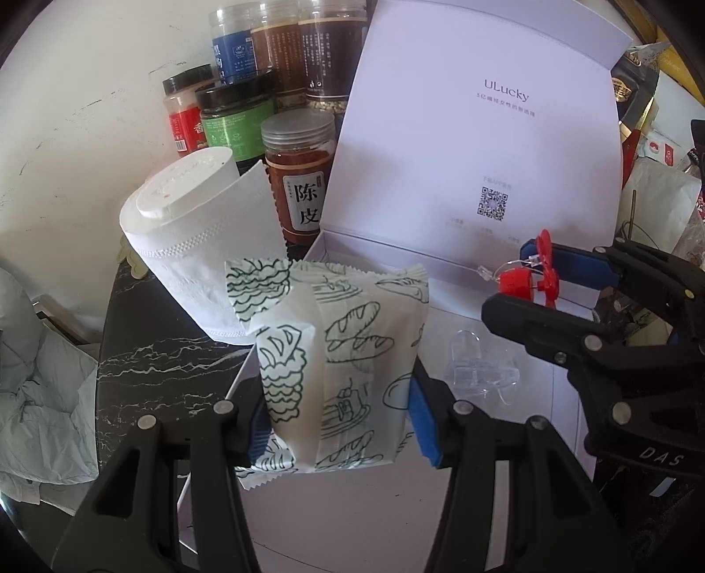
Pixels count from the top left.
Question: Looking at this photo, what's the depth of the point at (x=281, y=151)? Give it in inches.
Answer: 7.2

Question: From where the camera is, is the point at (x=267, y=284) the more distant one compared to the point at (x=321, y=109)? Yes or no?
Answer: no

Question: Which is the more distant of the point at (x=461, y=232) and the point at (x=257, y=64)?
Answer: point at (x=257, y=64)

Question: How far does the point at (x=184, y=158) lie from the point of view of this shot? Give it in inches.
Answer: 5.3

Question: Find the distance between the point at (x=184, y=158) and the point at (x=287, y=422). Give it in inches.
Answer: 6.2

